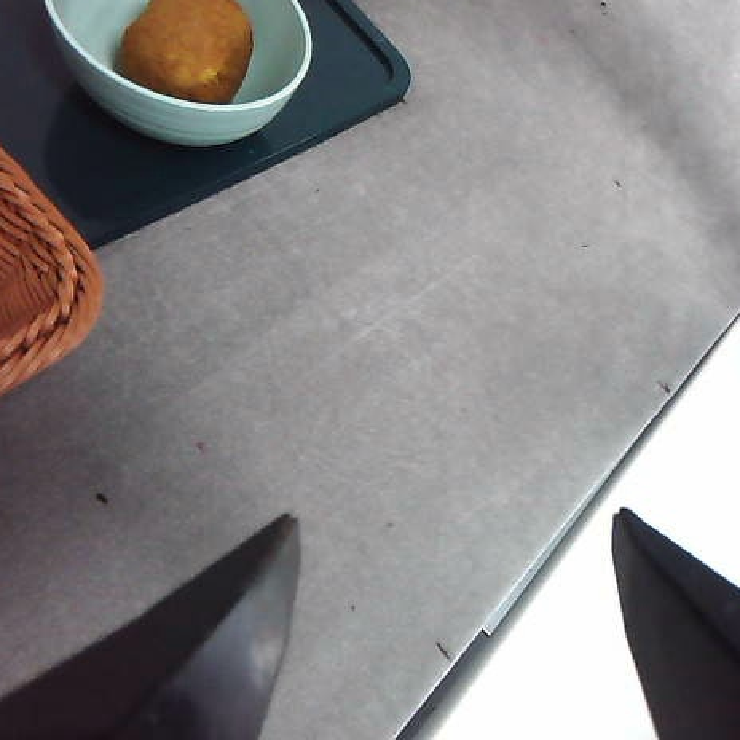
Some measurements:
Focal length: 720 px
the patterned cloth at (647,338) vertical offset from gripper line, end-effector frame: Can't see any patterned cloth.
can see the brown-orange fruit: 1.
